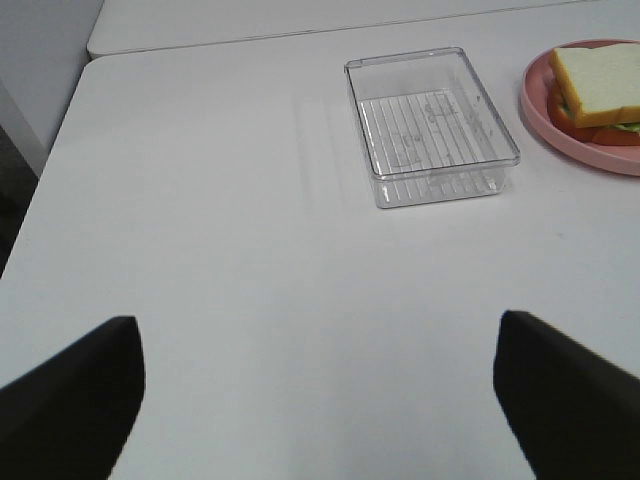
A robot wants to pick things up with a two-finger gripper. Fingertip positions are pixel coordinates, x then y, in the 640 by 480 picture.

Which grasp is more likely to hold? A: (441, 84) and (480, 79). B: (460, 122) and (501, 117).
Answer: B

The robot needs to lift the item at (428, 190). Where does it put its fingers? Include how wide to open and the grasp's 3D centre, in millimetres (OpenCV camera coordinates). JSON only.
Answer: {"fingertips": [[344, 135], [371, 135]], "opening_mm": 29, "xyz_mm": [42, -87, 522]}

